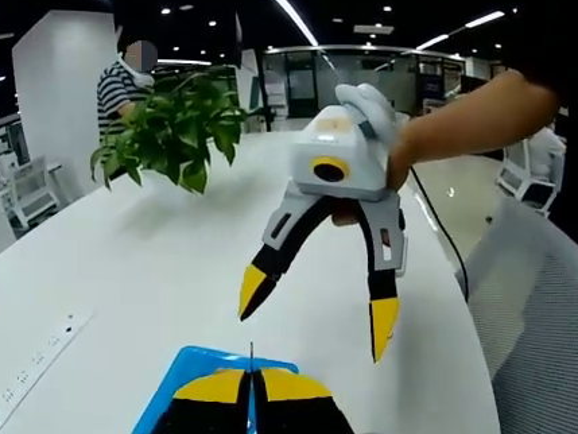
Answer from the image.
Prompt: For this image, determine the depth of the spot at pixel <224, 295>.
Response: 40.8 cm

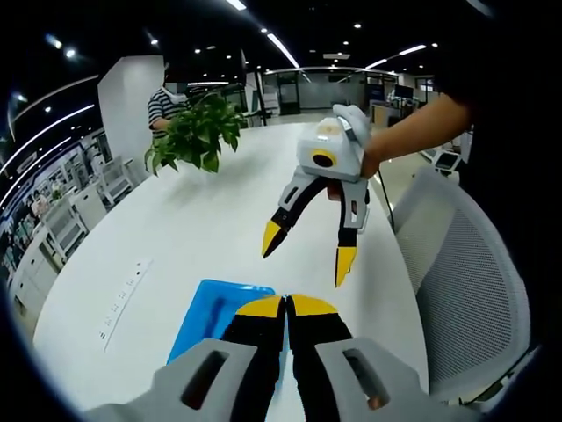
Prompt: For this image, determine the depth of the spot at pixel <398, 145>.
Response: 23.4 cm

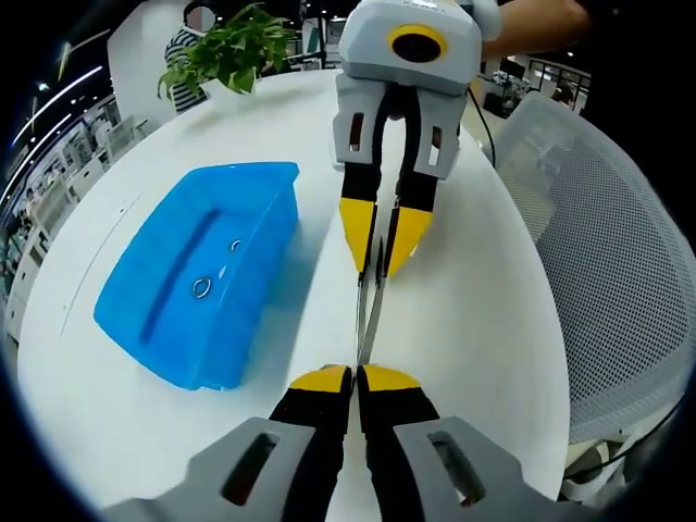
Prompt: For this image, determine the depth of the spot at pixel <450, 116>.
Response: 11.4 cm

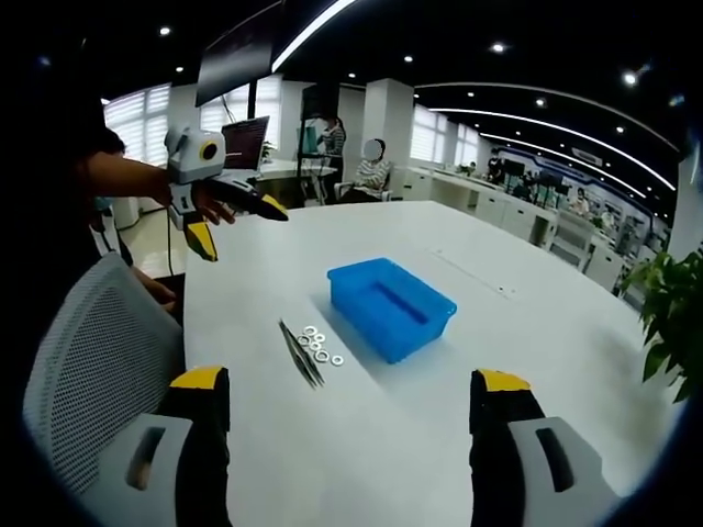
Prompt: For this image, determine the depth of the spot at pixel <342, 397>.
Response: 22.5 cm

